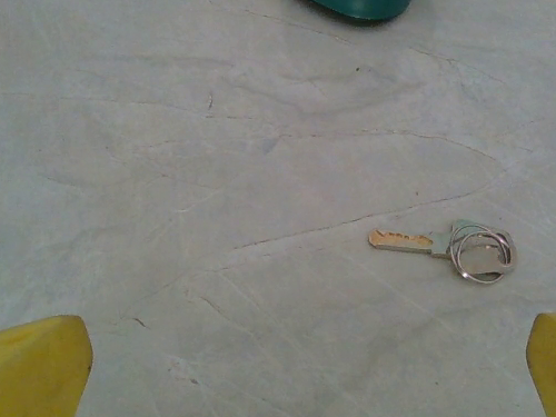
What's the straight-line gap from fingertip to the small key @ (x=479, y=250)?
approx. 9.5 centimetres
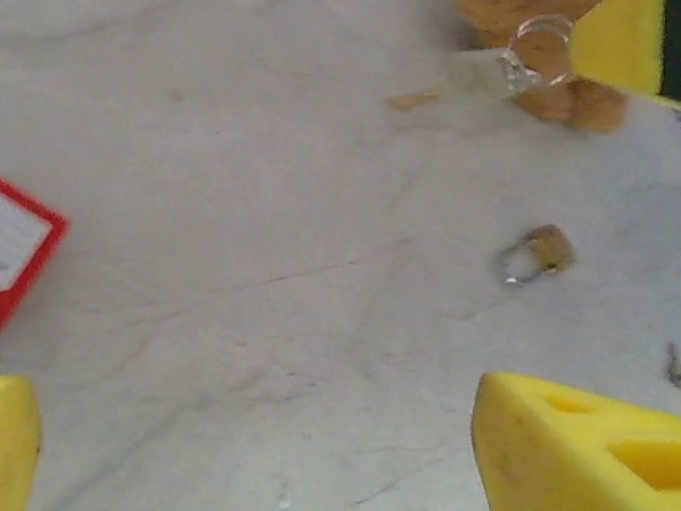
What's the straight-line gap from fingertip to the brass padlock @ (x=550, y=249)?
approx. 36.3 centimetres
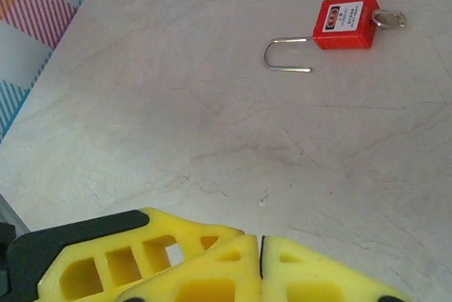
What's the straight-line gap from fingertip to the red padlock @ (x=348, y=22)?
approx. 24.3 centimetres
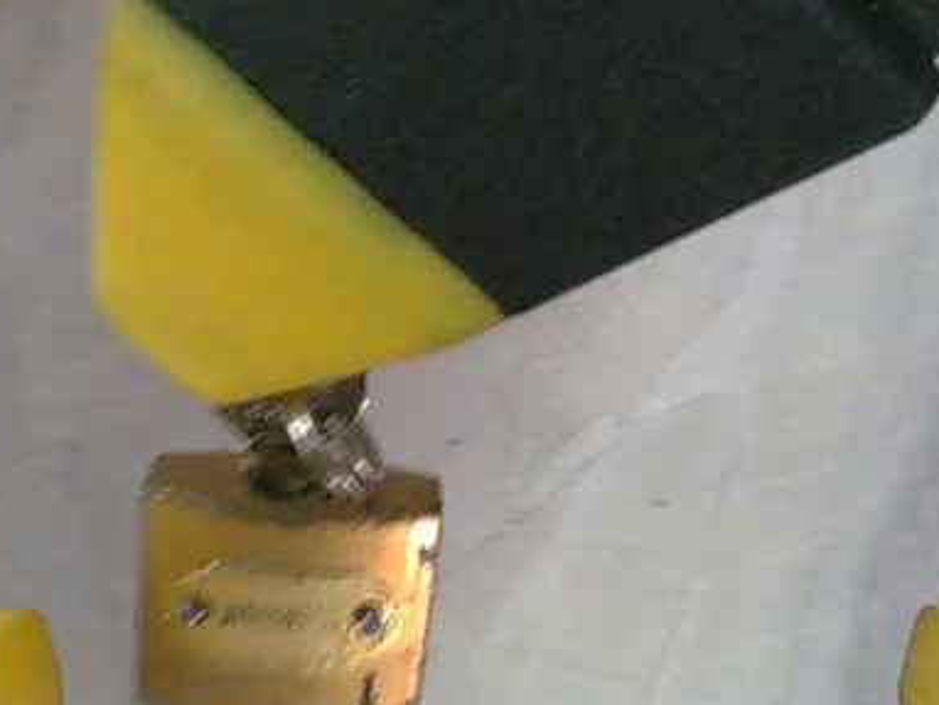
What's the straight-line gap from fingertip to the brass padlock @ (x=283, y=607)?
approx. 2.0 centimetres
